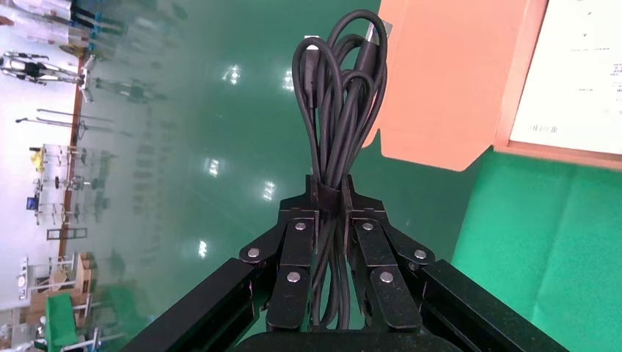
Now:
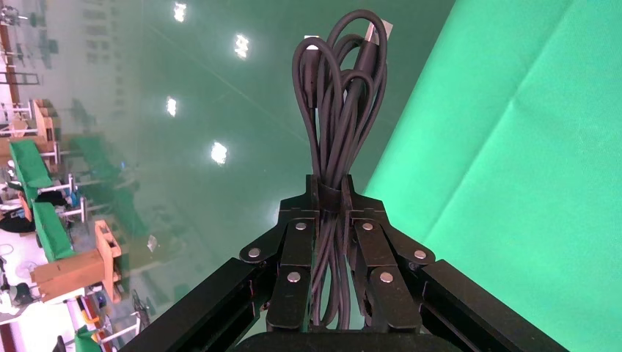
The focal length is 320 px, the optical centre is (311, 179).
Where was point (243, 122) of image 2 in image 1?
hidden
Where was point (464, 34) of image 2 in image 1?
[478, 247]
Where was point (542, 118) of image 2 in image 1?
[570, 324]
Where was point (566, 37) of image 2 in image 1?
[564, 256]
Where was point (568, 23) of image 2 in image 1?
[562, 246]
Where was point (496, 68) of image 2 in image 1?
[513, 276]
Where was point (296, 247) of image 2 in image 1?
on the gripper
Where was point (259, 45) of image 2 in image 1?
hidden
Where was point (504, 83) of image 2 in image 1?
[524, 289]
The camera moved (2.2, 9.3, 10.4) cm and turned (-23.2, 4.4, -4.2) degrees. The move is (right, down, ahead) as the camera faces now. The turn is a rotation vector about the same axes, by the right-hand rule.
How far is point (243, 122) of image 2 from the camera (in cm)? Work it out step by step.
Same point in image 1: hidden, so can't triangulate
Estimated depth ≈ 69.7 cm
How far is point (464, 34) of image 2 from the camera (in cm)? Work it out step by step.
Same point in image 1: (478, 247)
Lens distortion: small
Without the rotation = (478, 247) rotated by (23.2, -4.4, 4.2) degrees = (446, 126)
Parallax in y = 126 − 34 = 92 px
Pixels from centre = 126 − 179 = -53 px
Depth = (focal length × move down − pixels from centre × move ahead) / parallax = (320 × 9.3 − (-53) × 10.4) / 92 = (2976 − (-551.2)) / 92 = 3527.2 / 92 = 38.3 cm
